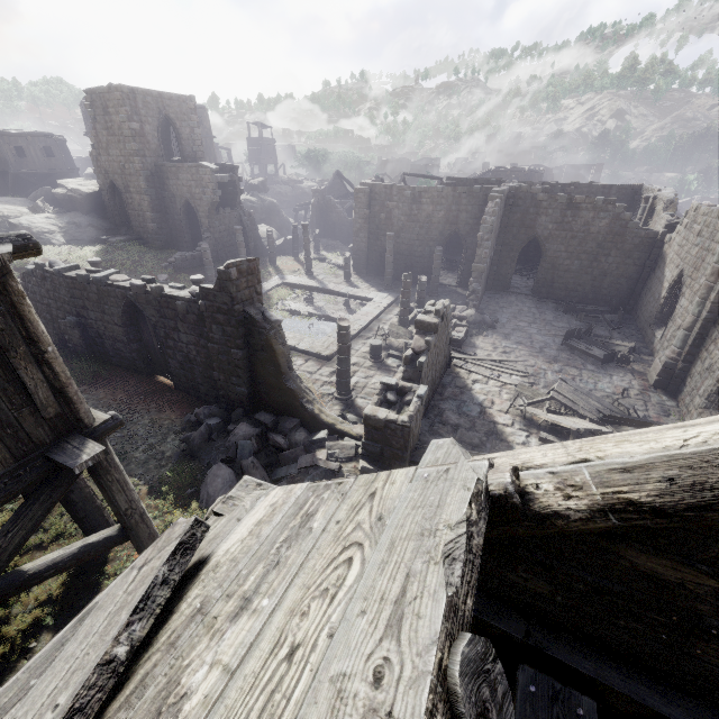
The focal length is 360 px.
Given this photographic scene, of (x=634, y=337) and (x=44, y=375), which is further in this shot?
(x=634, y=337)

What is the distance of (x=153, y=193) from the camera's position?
2722 centimetres

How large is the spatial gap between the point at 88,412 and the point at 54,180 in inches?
1682

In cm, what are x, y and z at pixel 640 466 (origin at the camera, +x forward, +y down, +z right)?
(158, 47, 124)

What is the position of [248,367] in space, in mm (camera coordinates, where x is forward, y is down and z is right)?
(11625, 272, -3578)

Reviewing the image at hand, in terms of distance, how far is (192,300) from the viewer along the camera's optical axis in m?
11.4

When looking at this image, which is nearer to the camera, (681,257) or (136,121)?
(681,257)

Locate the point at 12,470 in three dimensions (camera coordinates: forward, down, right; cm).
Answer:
(472, 145, -455)

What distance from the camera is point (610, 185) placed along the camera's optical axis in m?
28.3

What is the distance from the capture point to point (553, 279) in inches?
964

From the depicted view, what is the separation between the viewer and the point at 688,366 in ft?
47.4

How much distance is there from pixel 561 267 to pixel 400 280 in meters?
11.3

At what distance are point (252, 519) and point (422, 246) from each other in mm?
27079

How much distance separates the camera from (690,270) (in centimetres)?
1630

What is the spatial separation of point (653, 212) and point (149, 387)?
104 feet

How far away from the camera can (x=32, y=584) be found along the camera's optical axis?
527 centimetres

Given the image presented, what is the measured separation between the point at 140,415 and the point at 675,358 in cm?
2087

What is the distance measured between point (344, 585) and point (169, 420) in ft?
42.2

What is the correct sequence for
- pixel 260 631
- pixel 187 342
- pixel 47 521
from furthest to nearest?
pixel 187 342 → pixel 47 521 → pixel 260 631

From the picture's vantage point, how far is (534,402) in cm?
1410

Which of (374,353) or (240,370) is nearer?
(240,370)

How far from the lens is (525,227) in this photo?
23750 mm

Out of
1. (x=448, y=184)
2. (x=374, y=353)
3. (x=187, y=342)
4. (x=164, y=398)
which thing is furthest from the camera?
(x=448, y=184)
